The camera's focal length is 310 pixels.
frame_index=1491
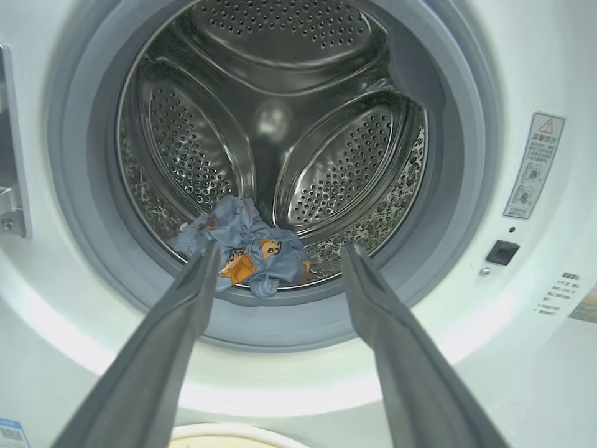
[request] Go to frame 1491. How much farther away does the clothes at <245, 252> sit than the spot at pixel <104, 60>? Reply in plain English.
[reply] by 0.183 m
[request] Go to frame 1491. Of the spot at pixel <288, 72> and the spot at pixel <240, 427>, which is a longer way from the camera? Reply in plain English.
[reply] The spot at pixel <288, 72> is deeper.
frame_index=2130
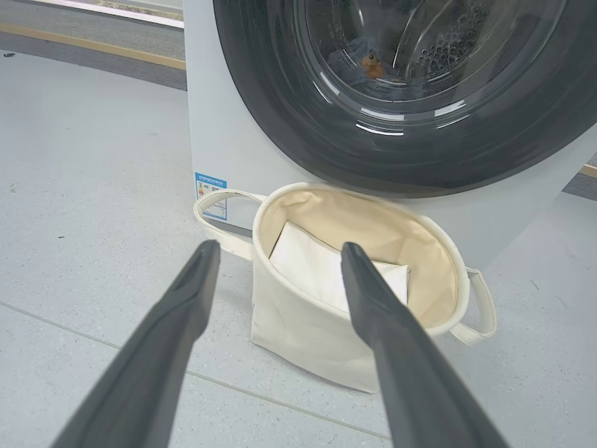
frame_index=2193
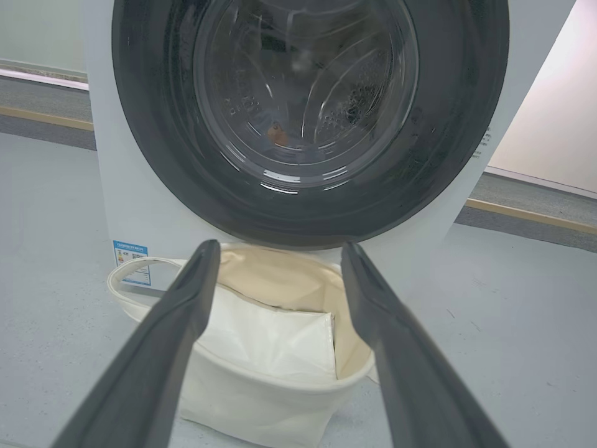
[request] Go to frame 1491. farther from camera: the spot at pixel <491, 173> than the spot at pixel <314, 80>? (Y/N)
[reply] N
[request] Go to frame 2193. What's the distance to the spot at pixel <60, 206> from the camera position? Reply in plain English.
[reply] The spot at pixel <60, 206> sits about 0.879 m away.
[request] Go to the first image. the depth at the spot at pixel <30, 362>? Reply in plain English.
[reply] The camera is 0.295 m from the spot at pixel <30, 362>.
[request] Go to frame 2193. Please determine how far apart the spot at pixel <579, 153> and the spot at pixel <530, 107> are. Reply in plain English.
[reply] It comes to 0.381 m.
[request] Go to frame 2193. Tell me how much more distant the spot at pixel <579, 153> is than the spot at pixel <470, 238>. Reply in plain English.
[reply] I'd say 0.270 m.
